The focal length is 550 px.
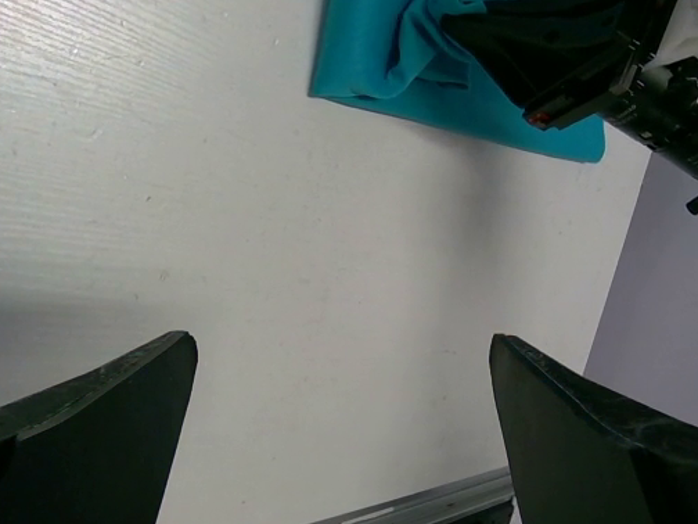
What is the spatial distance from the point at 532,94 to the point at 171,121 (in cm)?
22.8

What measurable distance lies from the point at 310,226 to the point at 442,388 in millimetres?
247

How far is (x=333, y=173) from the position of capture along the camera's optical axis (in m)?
0.38

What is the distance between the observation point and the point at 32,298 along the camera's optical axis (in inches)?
10.67

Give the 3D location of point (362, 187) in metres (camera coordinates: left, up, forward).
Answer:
(-0.010, 0.054, 0.399)

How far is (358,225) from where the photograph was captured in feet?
1.33

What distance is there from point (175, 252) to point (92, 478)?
0.757ft

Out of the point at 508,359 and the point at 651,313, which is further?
the point at 651,313

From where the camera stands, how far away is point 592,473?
82 mm

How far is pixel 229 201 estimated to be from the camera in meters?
0.33

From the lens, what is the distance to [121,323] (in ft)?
1.00

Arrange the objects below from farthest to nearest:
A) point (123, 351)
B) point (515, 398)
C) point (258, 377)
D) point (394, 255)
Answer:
1. point (394, 255)
2. point (258, 377)
3. point (123, 351)
4. point (515, 398)

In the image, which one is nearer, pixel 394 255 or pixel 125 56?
pixel 125 56

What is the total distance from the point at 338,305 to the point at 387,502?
0.23 m

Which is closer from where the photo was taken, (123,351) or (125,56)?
(125,56)

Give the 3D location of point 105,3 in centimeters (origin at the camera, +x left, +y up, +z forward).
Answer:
(11.5, 12.2, 26.3)

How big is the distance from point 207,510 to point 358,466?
147 millimetres

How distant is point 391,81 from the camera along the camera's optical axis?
36.2 centimetres

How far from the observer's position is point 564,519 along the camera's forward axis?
9.3 cm

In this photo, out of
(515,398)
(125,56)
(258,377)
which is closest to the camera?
(515,398)

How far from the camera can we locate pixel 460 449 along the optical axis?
1.921 feet

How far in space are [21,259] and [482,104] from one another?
1.152ft

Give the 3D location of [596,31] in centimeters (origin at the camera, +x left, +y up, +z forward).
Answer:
(-13.5, 12.5, 29.6)
